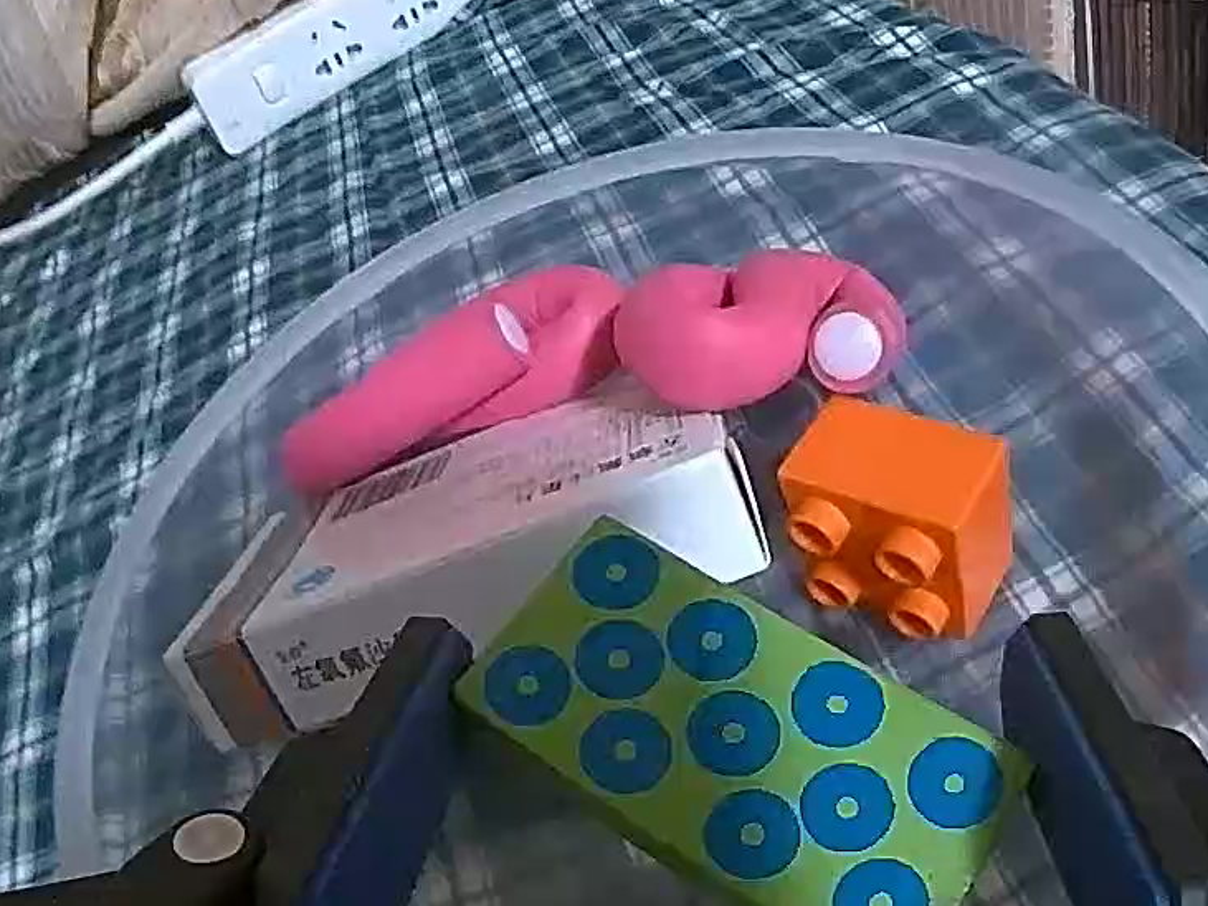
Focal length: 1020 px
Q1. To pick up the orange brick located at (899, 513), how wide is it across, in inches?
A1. Approximately 1.5 in.

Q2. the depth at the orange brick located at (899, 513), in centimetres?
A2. 14.9 cm or so.

